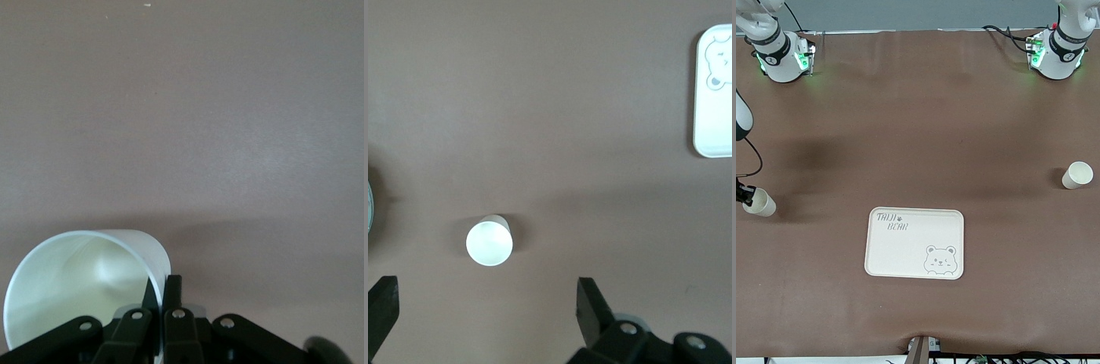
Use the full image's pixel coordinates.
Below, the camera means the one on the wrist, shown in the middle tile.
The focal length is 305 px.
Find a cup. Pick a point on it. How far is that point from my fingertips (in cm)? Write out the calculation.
Where the fingertips would meet: at (488, 293), depth ≈ 16.4 cm
Cup: at (489, 241), depth ≈ 49.9 cm
Ahead = object depth − fingertip depth = 49.9 − 16.4 = 33.5 cm
Right of the fingertips ≈ -1.9 cm
Down from the fingertips ≈ 4.0 cm
Distance = √(ahead² + right² + down²) = √(33.5² + (-1.9)² + 4.0²) = 33.8 cm
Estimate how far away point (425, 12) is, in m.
0.53
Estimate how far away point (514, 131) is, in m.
0.56
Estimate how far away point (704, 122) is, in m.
0.53
